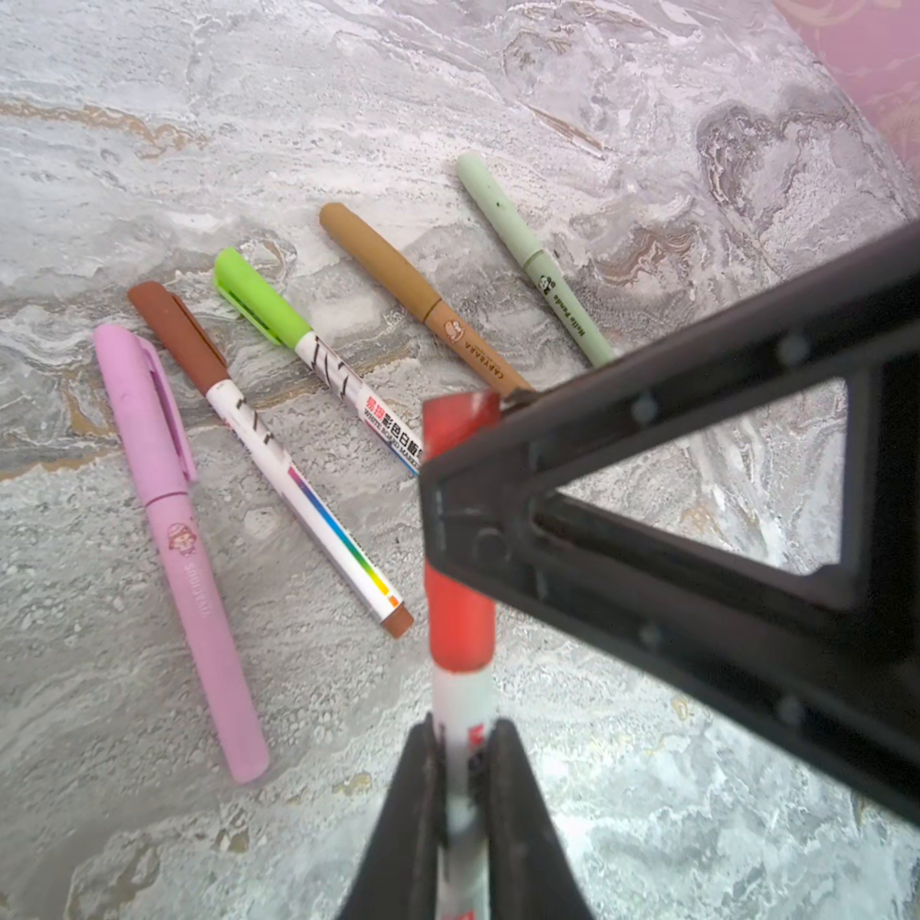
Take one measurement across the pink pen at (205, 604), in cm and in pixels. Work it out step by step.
True size: about 13.6 cm
Edges: (118, 326), (259, 775)
Apparent size = sqrt((259 - 118)^2 + (775 - 326)^2) = 471 px
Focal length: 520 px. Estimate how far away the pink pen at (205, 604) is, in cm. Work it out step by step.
Distance = focal length * true size / apparent size = 520 * 13.6 / 471 = 15.0 cm
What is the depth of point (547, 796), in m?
0.176
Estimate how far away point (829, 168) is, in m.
0.388
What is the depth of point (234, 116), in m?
0.223
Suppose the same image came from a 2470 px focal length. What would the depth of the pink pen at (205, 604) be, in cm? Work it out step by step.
Distance = focal length * true size / apparent size = 2470 * 13.6 / 471 = 71.3 cm
